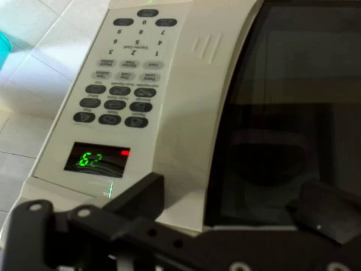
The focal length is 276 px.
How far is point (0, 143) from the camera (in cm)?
56.0
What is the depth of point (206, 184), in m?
0.140
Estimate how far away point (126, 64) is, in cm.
20.4
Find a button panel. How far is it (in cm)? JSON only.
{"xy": [122, 90], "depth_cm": 19.2}
